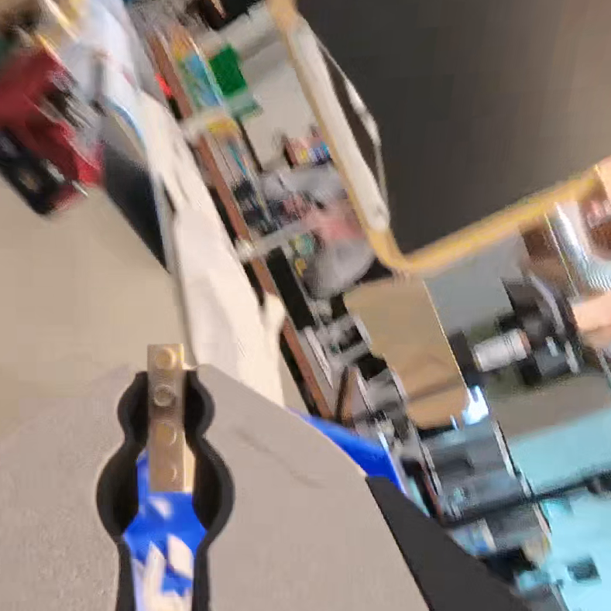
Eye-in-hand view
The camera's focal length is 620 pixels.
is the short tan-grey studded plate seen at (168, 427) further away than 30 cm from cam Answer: no
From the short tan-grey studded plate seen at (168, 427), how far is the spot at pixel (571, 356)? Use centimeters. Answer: around 185.5 cm
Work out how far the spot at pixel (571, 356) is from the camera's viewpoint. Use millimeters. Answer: around 1838 mm
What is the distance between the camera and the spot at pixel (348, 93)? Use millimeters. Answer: around 684 mm
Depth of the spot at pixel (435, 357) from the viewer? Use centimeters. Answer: around 216.0 cm
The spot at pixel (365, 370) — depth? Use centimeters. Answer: around 252.7 cm
